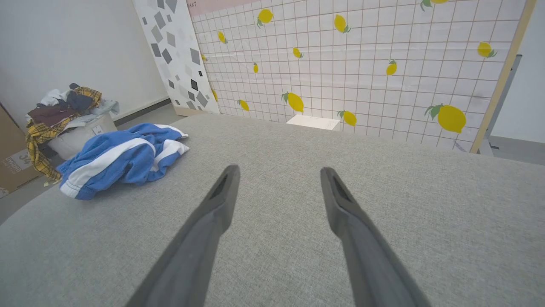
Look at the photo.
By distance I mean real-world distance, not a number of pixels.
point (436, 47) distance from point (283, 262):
29 inches
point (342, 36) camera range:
29 inches
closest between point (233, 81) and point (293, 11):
point (293, 11)
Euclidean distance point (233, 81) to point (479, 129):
41 inches
